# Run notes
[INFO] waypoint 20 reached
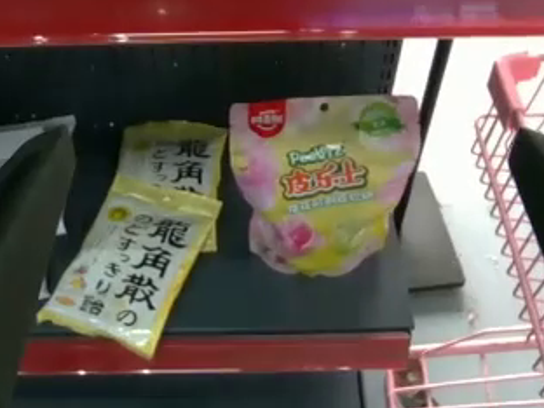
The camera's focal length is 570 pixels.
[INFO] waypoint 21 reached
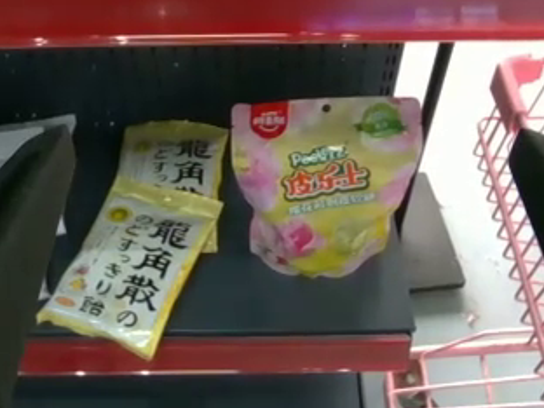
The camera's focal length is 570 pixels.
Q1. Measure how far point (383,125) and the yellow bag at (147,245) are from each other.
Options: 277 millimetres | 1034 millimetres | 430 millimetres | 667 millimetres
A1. 277 millimetres

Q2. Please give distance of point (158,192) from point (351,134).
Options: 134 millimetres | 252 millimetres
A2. 252 millimetres

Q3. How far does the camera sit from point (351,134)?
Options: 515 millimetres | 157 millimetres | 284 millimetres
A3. 515 millimetres

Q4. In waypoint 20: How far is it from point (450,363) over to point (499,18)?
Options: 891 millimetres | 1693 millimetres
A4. 891 millimetres

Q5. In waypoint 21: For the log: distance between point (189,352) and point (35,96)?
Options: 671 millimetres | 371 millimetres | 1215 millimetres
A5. 371 millimetres

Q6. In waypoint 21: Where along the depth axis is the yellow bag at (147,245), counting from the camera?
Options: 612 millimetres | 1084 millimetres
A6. 612 millimetres

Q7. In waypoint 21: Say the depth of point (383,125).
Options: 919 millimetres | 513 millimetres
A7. 513 millimetres

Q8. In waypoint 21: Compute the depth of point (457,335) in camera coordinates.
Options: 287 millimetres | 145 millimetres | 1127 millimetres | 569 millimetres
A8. 1127 millimetres

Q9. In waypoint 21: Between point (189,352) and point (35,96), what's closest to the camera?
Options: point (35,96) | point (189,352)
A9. point (189,352)

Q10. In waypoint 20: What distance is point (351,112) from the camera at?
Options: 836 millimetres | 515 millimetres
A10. 515 millimetres

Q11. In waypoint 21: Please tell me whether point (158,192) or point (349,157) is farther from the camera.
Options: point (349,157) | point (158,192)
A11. point (158,192)

